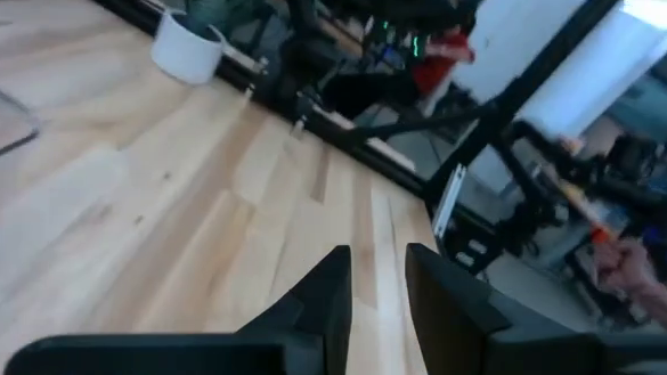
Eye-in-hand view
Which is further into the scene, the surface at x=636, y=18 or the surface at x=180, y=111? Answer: The surface at x=636, y=18.
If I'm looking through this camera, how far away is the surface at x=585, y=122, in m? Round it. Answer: 3.81 m.
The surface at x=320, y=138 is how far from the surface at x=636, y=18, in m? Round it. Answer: 4.22 m.
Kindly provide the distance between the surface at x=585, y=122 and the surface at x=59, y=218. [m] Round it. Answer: 4.60 m.
